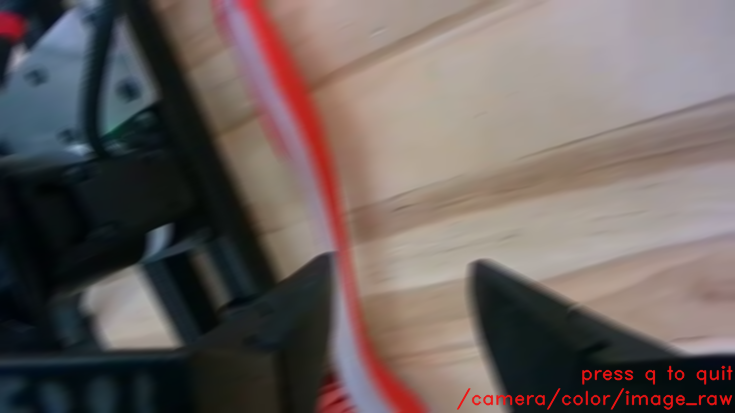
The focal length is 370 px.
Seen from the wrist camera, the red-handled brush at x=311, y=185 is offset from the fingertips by 3.9 centimetres to the left.
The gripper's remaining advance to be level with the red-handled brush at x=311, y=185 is 7.5 centimetres.
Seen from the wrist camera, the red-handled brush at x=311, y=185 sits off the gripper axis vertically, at 0.5 centimetres up.
